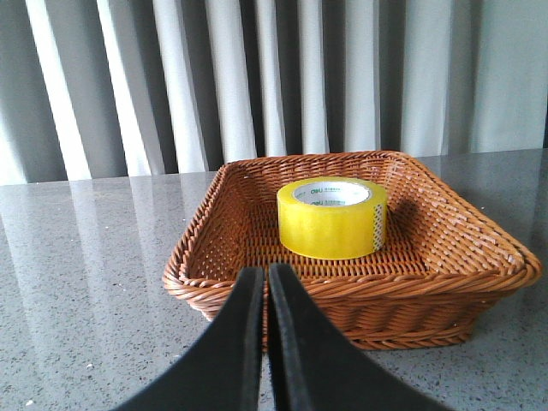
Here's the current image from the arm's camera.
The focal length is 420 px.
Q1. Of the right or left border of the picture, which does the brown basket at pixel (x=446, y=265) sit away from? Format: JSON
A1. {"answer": "left"}

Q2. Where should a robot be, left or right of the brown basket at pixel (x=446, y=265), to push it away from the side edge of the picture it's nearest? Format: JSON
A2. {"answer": "right"}

